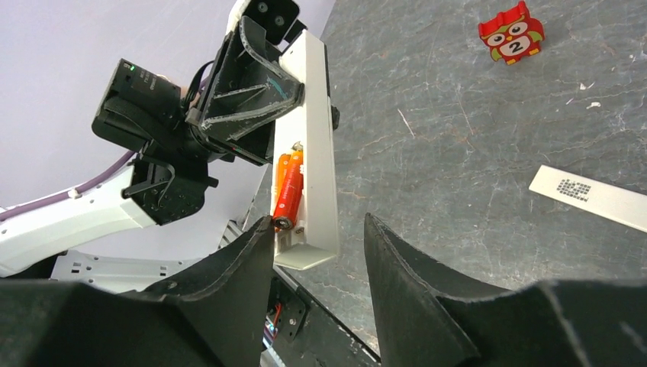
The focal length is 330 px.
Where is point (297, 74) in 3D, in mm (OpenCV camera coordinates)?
(-15, -67, 201)

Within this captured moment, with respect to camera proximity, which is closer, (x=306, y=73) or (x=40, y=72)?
(x=306, y=73)

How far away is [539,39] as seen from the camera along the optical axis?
1.209ft

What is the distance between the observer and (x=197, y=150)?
1.049 feet

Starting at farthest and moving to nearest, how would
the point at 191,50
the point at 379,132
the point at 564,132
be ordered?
the point at 191,50 > the point at 379,132 > the point at 564,132

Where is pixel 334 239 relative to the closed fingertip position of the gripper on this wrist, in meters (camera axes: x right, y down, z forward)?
(0.007, 0.008, 0.001)

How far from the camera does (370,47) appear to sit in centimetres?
63.9

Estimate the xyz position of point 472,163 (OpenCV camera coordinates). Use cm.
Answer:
(18.6, -2.5, 40.4)

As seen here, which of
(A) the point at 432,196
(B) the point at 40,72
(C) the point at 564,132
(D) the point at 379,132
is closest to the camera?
(C) the point at 564,132

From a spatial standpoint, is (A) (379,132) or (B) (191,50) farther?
(B) (191,50)

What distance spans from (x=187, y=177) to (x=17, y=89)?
1.642 feet

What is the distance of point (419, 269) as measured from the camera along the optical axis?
0.09 m

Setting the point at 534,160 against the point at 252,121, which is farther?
the point at 534,160

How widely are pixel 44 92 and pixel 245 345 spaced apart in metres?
0.74

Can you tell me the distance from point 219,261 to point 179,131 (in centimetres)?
25.7

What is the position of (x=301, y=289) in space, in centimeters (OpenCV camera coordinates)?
(-3.5, 18.2, 56.9)

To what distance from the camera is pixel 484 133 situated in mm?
404

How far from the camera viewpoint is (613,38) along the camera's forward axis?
0.33m

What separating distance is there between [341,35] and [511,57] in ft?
1.40

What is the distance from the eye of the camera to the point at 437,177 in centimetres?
43.5

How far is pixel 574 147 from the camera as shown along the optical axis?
32.8cm

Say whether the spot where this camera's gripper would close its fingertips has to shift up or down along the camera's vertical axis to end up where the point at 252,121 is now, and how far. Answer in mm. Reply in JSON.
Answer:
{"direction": "up", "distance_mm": 57}

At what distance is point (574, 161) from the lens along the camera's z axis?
0.32 meters

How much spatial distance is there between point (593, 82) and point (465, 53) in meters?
0.17

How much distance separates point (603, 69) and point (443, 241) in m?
0.24

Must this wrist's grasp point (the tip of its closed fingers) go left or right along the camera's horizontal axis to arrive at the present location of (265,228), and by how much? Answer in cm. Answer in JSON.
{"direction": "left", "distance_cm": 2.0}

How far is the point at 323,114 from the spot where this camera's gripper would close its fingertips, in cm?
6.7
